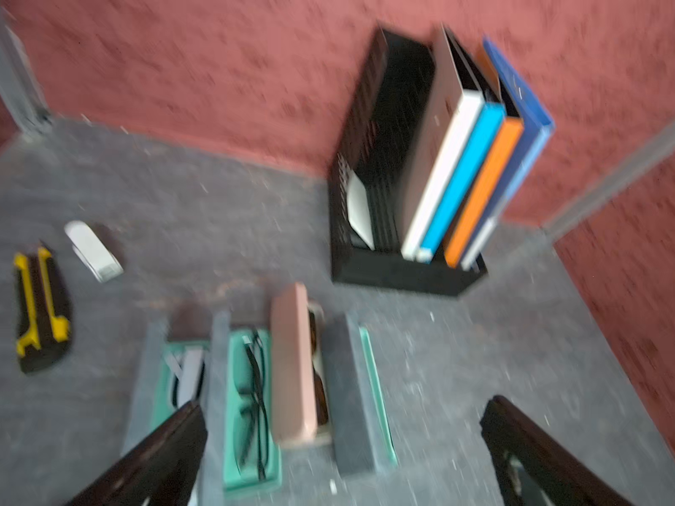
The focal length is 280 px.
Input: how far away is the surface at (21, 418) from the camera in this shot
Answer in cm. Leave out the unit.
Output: 28.2
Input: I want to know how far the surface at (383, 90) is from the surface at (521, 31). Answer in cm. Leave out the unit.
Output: 23.6
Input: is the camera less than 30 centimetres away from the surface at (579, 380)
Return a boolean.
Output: False
